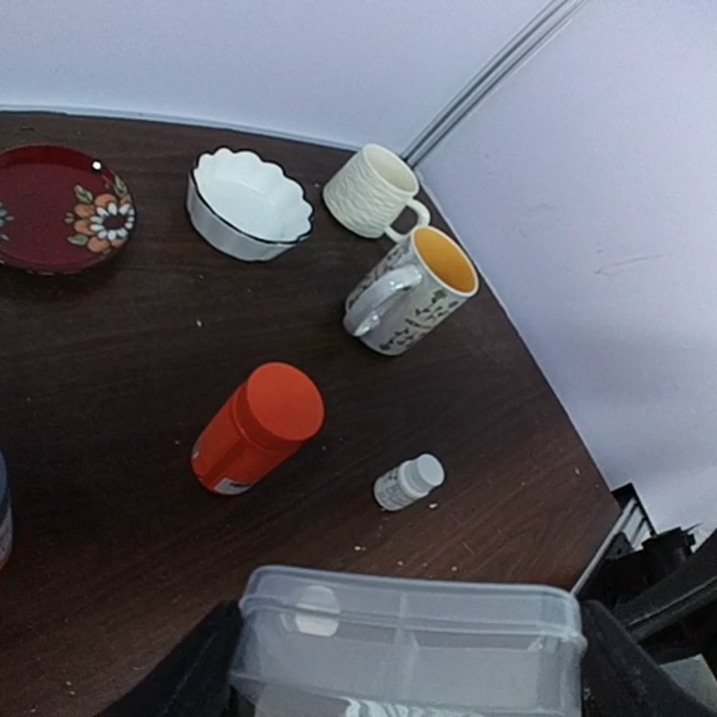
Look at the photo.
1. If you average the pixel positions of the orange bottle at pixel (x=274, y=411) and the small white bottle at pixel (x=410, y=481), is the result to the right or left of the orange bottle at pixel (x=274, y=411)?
Right
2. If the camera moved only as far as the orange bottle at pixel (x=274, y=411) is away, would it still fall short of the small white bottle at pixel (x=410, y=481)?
Yes
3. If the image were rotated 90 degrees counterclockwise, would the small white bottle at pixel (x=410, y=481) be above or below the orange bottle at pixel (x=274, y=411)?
Above
